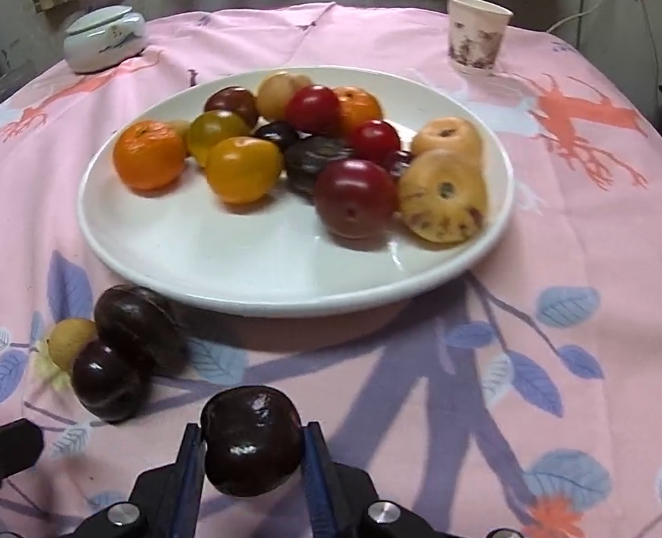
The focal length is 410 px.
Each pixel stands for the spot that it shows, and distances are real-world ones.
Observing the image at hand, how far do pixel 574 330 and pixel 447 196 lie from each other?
0.09 meters

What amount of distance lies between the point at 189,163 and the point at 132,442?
0.19 m

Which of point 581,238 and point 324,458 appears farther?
point 581,238

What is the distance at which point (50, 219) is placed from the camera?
23.8cm

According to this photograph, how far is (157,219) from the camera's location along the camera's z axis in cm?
22.6

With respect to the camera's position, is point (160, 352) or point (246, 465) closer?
point (246, 465)

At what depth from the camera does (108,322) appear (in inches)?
5.54

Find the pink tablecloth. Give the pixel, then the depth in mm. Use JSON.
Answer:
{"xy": [597, 296], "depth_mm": 189}

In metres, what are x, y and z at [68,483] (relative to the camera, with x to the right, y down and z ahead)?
(-0.103, 0.084, 0.124)

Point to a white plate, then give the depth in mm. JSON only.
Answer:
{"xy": [261, 269], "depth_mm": 198}

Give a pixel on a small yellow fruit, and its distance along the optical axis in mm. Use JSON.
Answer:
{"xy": [71, 343], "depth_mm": 151}

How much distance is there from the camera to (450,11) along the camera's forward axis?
1.232 feet

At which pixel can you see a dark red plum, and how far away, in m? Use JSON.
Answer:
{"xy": [355, 199], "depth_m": 0.191}

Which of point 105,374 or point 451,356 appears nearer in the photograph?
point 105,374

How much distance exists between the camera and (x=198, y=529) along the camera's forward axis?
119mm

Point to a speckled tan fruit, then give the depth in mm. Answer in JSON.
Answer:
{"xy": [443, 205], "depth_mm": 188}

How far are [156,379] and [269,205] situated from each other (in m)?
0.12

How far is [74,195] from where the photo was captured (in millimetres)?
258

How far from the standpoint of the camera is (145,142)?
223 millimetres

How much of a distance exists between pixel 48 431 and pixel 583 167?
38.3 centimetres

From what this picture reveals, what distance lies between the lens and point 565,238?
0.725 ft

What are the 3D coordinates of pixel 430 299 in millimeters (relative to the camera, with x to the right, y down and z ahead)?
(48, 14, 193)

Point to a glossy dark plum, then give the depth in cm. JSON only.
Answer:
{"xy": [110, 380], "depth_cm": 13.3}
